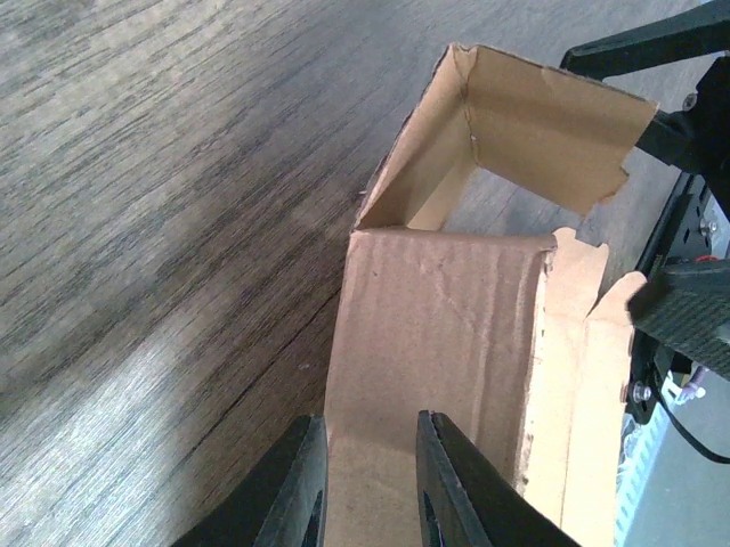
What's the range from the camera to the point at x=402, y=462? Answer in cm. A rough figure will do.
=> Depth: 10 centimetres.
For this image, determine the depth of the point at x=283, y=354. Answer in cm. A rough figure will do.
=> The point at x=283, y=354 sits about 16 centimetres away.
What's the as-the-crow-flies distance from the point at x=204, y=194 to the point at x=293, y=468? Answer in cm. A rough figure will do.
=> It comes to 10 centimetres.
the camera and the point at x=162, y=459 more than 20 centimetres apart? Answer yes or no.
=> no
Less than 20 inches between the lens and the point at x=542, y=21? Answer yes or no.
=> yes
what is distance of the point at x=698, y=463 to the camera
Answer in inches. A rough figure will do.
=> Estimated at 17 inches.
